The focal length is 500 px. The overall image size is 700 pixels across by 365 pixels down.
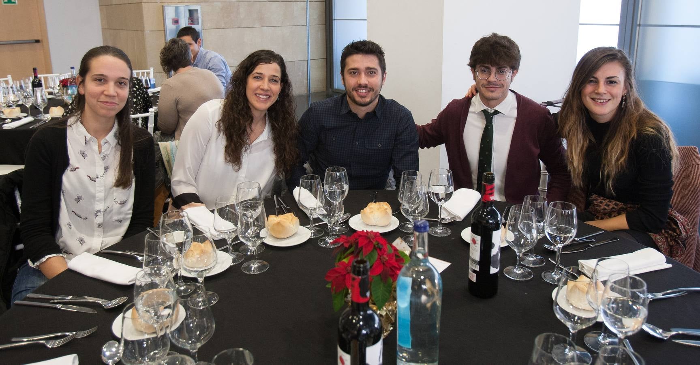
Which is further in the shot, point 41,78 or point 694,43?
point 41,78

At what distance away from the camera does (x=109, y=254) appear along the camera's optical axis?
61.3 inches

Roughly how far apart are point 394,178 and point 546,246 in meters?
1.20

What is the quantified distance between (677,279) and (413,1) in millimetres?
2400

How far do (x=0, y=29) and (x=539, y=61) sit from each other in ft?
20.9

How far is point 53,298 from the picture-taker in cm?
131

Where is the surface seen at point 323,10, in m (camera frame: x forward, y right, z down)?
(7.06, -0.37, -2.41)

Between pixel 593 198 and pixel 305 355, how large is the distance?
1652mm

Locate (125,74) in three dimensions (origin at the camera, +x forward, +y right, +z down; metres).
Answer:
(2.06, -0.92, -0.44)

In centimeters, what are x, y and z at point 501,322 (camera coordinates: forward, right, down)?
(120, 36, 33)

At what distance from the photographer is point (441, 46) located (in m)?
3.15

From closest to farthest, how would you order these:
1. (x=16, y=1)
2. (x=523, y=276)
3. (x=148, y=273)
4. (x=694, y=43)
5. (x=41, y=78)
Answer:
(x=148, y=273) < (x=523, y=276) < (x=694, y=43) < (x=41, y=78) < (x=16, y=1)

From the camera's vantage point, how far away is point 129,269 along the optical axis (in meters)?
1.43

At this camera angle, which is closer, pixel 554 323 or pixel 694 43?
pixel 554 323

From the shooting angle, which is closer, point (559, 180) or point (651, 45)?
point (559, 180)

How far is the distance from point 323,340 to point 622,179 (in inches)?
63.3

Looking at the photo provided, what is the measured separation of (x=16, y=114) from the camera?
147 inches

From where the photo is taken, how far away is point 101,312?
1260 millimetres

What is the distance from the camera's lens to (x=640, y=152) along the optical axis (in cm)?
209

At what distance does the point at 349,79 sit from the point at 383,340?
1.70 m

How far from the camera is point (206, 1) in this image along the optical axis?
618 cm

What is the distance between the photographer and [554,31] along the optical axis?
3.52 meters

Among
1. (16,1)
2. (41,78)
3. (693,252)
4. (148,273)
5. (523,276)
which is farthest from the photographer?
(16,1)
